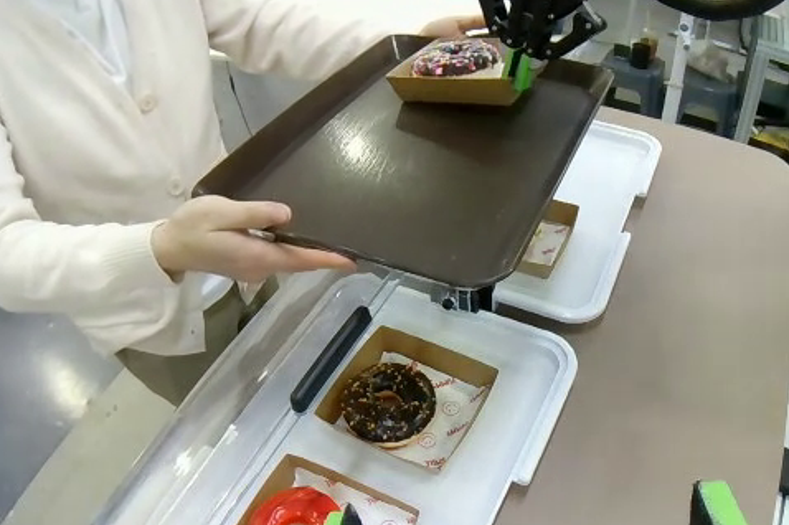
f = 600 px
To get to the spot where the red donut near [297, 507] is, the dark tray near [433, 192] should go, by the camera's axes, 12 cm to the left, 27 cm down and 0 cm back.
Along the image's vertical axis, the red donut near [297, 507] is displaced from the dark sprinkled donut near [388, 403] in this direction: down.
